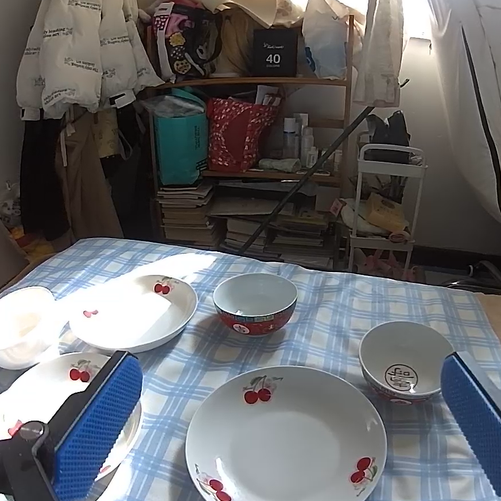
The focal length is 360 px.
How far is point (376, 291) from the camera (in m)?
0.570
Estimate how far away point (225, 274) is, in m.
0.595
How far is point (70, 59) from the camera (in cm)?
73.0
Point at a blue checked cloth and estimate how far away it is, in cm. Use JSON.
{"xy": [431, 462], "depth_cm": 28.7}
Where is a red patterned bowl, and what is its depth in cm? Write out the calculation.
Position in the image: (256, 305)
Endpoints: (217, 309), (296, 299)
Size in pixels = √((296 - 217)² + (309 - 299)²) = 80 px
Actual size ≈ 10.9 cm
Distance from the camera = focal length · actual size / size in pixels = 360 · 10.9 / 80 = 49.0 cm
